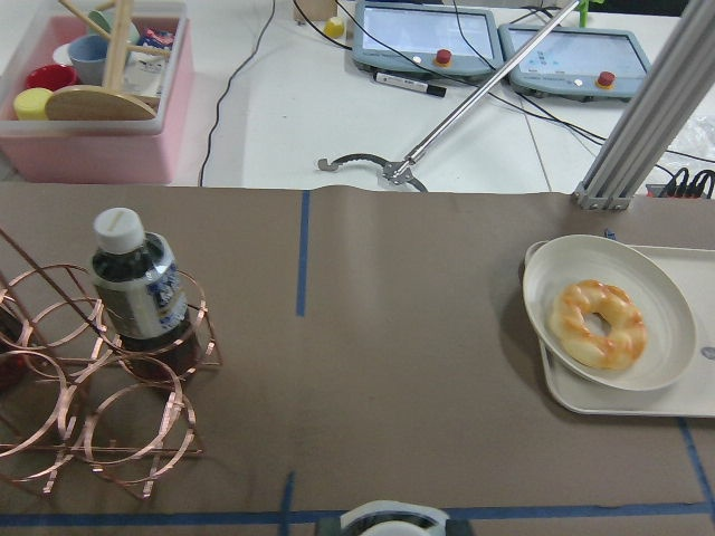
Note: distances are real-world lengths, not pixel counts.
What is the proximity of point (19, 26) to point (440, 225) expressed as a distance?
0.95m

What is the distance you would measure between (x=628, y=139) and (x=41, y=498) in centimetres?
70.2

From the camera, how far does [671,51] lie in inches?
20.51

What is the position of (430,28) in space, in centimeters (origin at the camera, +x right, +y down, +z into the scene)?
(15.0, -50.1, 107.2)

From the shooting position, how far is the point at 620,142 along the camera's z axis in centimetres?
60.7

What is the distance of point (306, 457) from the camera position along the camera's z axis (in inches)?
19.30

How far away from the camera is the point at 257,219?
656 millimetres

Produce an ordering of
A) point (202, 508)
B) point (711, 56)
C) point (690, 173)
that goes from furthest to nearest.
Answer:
point (690, 173) > point (711, 56) > point (202, 508)

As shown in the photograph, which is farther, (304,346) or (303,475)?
(304,346)

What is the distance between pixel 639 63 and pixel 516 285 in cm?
72.6

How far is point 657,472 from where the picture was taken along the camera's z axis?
0.50m

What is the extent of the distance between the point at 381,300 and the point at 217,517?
0.28 meters

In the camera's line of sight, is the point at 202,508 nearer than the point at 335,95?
Yes

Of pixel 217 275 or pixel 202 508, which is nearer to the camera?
pixel 202 508

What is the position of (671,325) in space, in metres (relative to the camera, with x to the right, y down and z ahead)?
(0.356, 0.062, 0.588)

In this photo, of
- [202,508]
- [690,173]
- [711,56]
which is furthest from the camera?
[690,173]

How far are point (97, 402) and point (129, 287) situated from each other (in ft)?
0.63

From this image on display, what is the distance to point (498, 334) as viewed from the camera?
1.902 feet

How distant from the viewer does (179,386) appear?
0.49 metres

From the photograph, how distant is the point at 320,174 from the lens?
0.85 metres

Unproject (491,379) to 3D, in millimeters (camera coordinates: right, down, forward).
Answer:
(140, 114, 548)

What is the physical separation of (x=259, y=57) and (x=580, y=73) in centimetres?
63.2

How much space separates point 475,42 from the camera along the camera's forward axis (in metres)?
1.05
